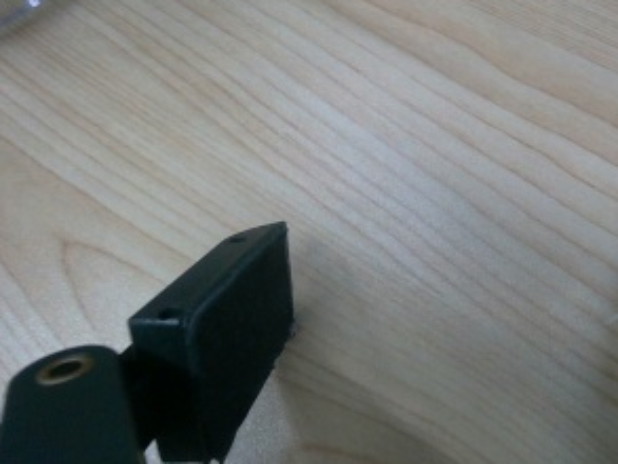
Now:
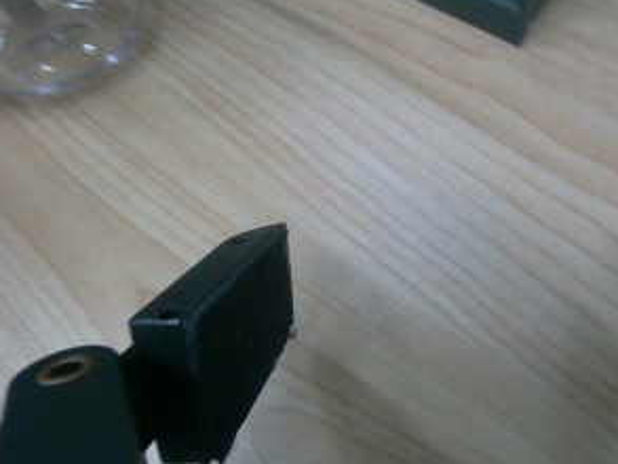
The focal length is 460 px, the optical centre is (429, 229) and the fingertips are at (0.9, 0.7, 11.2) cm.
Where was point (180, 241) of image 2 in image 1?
[108, 190]
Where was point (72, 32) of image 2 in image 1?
out of view
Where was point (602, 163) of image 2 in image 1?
[558, 98]
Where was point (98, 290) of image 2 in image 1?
[16, 241]
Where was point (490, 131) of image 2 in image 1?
[441, 69]
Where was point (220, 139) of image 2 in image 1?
[153, 85]
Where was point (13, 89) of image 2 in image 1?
out of view
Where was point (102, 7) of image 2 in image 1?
out of view
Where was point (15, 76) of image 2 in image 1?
out of view
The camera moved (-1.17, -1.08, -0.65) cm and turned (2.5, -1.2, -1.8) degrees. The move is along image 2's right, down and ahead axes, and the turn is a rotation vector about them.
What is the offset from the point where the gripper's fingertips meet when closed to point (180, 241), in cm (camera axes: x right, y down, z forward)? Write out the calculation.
Match in image 1: (108, 190)
Lens distortion: small
Without the rotation = (108, 190) rotated by (-2.5, 1.2, 1.8) degrees = (124, 201)
Disparity in x = 124 − 180 = -56 px
Pixels from centre = 124 − 429 = -305 px
Depth = (focal length × move right − pixels from centre × move ahead) ÷ disparity = (460 × (-1.17) − (-305) × (-0.65)) ÷ (-56) = (-538.2 − 198.25) ÷ (-56) = -736.45 ÷ (-56) = 13.2 cm
Right of the camera = (x − centre x) × depth ÷ focal length = (180 − 429) × 13.2 ÷ 460 = -7.1 cm
Down from the camera = (y − centre y) × depth ÷ focal length = (241 − 229) × 13.2 ÷ 460 = 0.3 cm
Offset = (right, down, depth) − fingertips = (-7.1, 0.3, 13.2) − (0.9, 0.7, 11.2) = (-8.0, -0.4, 2.0) cm
If I closed now, would that point be between the fingertips? no
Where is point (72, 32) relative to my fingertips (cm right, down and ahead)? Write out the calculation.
Match in image 1: out of view, so can't triangulate
Depth ≈ 15.8 cm
Right of the camera = (x − centre x) × depth ÷ focal length = (72 − 429) × 15.8 ÷ 460 = -12.3 cm
Down from the camera = (y − centre y) × depth ÷ focal length = (32 − 229) × 15.8 ÷ 460 = -6.8 cm
Offset = (right, down, depth) − fingertips = (-12.3, -6.8, 15.8) − (0.9, 0.7, 11.2) = (-13.2, -7.5, 4.6) cm
If I closed now, would that point be between the fingertips? no
